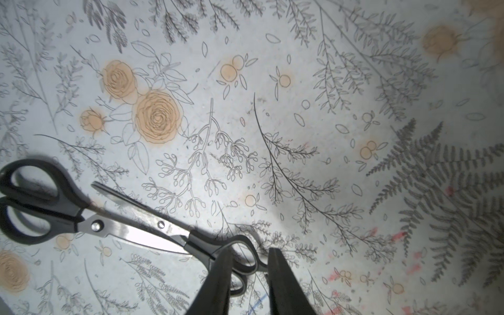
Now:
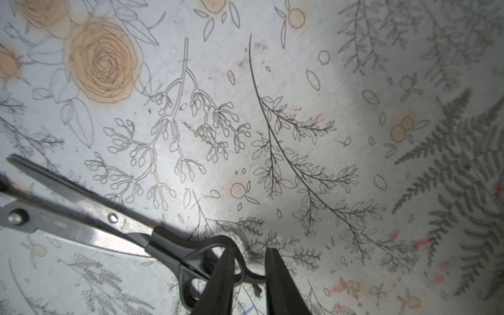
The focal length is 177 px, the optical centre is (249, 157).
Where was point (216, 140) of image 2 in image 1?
[234, 165]
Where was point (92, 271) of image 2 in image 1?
[143, 267]
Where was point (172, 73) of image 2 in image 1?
[202, 121]
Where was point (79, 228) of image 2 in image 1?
[137, 233]
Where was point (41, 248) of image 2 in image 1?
[108, 250]
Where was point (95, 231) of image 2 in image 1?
[148, 235]
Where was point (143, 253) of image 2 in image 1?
[182, 250]
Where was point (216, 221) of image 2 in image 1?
[235, 225]
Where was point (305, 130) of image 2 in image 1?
[297, 154]
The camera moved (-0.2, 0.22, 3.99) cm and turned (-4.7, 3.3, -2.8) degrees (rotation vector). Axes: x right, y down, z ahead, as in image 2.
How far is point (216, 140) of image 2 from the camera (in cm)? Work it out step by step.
Match in image 1: (234, 165)
Lens distortion: small
With the camera's turn undone = (234, 165) rotated by (4.7, -3.3, 2.8) degrees = (224, 149)
Shift in y = 149 - 140 = 9 px, too small to triangulate
Depth ≈ 10.0 cm
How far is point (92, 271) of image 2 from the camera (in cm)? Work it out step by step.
Match in image 1: (143, 267)
Lens distortion: small, but non-square pixels can throw off triangulation
Depth ≈ 11.7 cm
